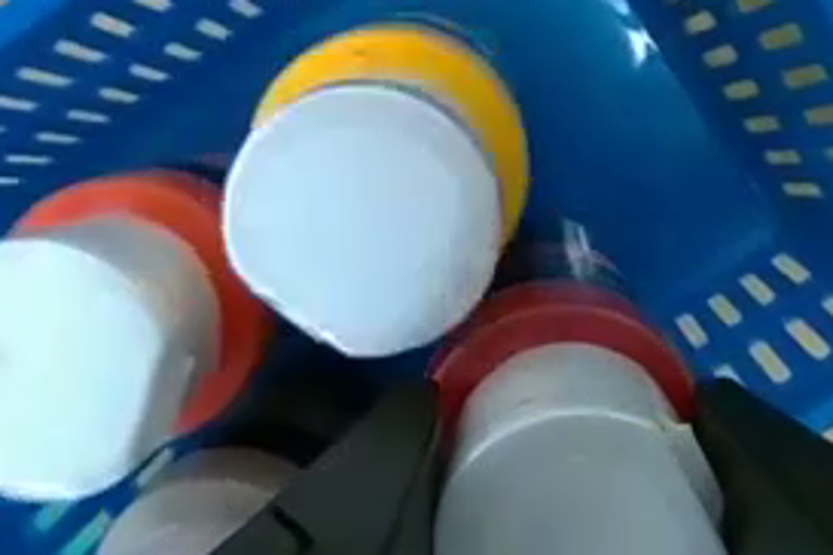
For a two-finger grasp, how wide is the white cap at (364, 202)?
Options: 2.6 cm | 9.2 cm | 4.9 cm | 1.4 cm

2.6 cm

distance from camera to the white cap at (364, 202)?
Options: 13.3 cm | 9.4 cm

9.4 cm

